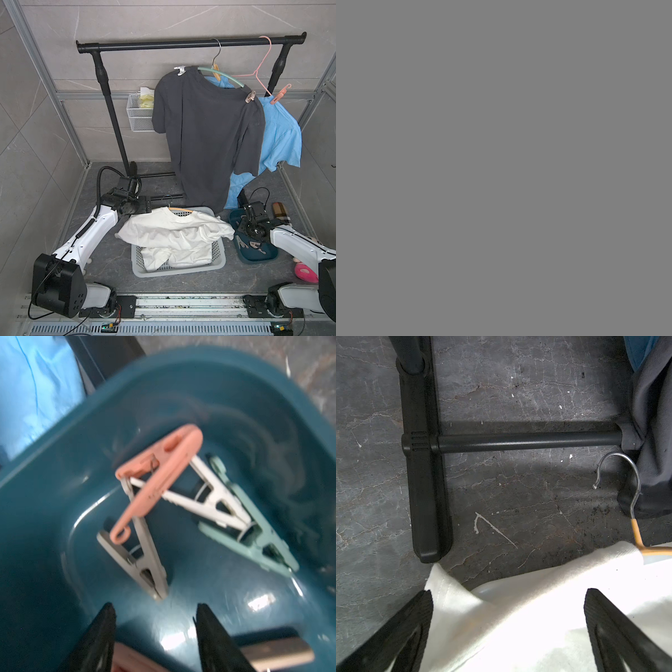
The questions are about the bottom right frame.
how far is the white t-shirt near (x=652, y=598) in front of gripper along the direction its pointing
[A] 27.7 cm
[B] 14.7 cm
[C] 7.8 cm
C
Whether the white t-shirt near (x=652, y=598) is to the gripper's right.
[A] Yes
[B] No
A
